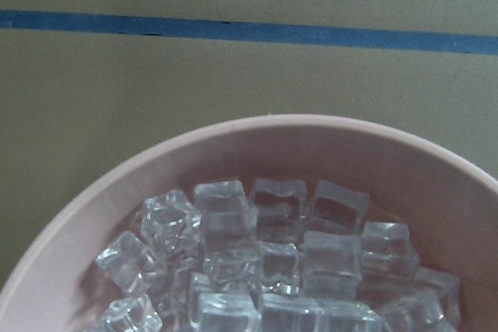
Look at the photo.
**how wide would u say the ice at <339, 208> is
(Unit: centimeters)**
About 2.3 centimeters, judging by the image.

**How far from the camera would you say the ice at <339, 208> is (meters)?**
Somewhere near 0.176 meters.

